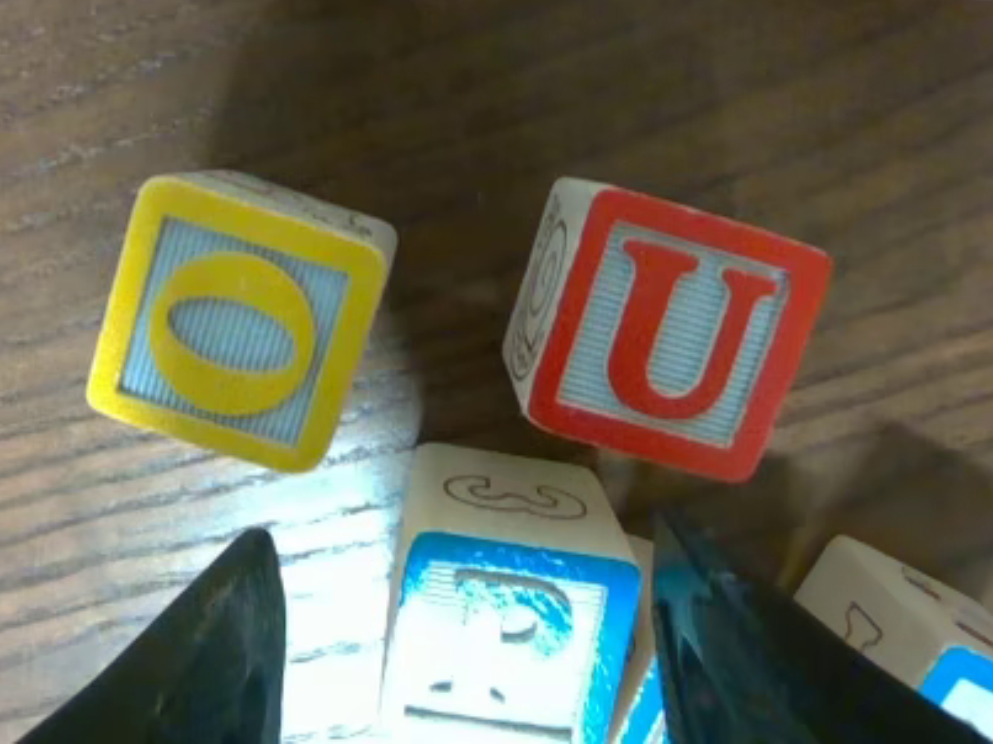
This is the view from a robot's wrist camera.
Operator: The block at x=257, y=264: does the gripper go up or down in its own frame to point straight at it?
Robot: up
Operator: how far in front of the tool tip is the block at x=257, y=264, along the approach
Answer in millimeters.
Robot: 13
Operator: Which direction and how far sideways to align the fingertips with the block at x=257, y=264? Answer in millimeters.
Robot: left by 21
